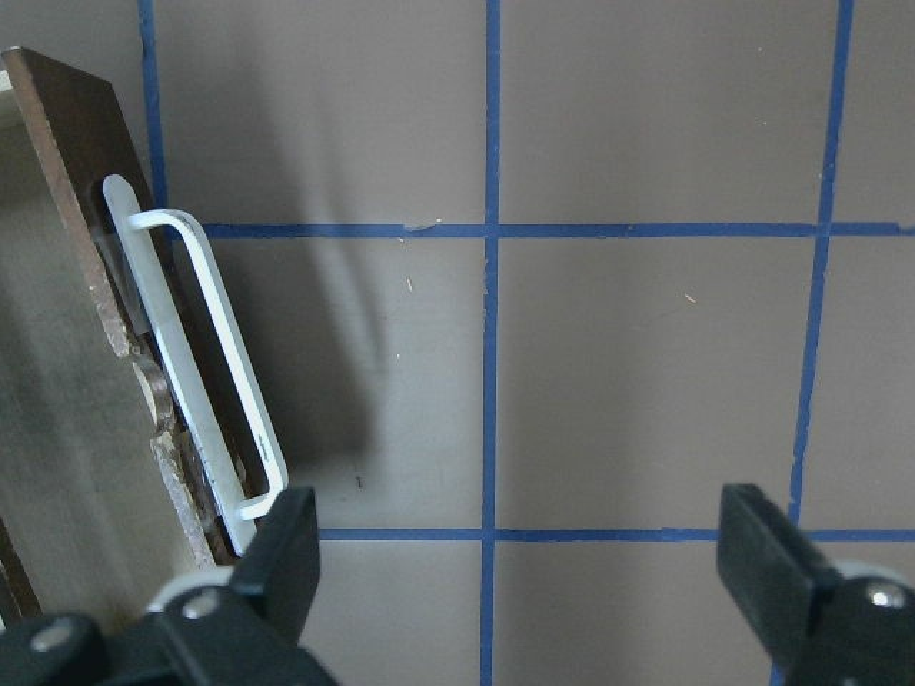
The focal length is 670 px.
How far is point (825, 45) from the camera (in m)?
0.45
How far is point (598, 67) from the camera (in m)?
0.46
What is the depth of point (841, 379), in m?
0.50
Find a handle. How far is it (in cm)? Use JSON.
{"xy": [132, 222], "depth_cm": 32.2}
